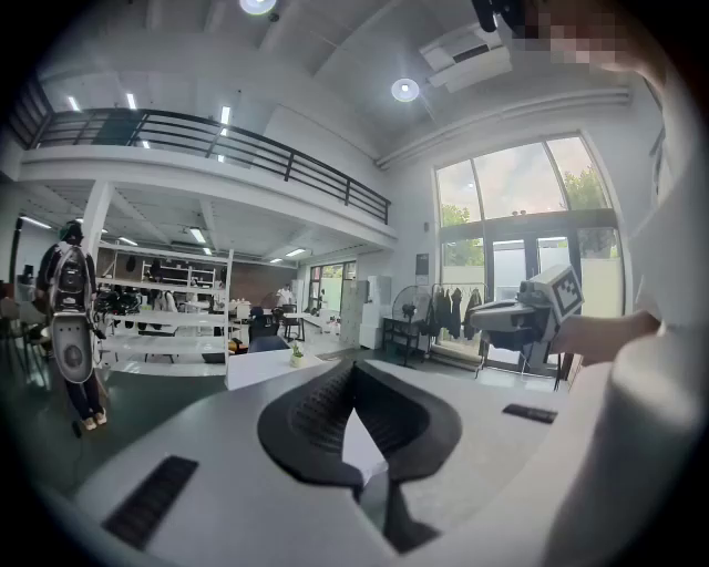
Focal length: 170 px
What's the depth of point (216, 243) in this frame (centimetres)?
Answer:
458.3 centimetres, roughly.
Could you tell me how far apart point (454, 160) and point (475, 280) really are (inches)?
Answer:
It's about 122.8 inches.
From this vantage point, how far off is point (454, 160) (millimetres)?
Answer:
Roughly 3323 millimetres from the viewpoint.
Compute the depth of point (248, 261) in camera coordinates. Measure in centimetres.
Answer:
Looks like 625.8 centimetres.
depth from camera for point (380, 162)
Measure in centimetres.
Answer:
420.3 centimetres or so.
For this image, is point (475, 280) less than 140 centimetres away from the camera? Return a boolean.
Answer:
False
